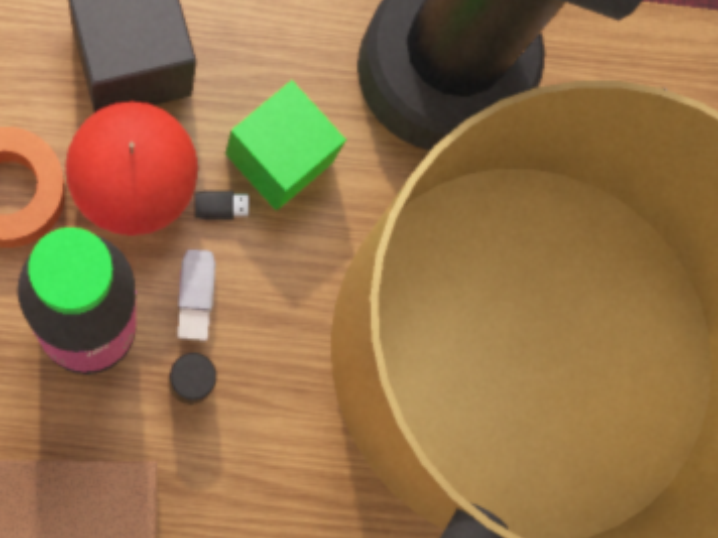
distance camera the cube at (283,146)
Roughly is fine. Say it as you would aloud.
Twenty-two inches

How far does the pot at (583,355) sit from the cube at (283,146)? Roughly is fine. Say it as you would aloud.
Seven inches

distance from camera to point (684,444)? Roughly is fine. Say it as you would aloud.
Twenty-three inches

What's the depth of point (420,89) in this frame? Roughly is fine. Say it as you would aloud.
Twenty-three inches

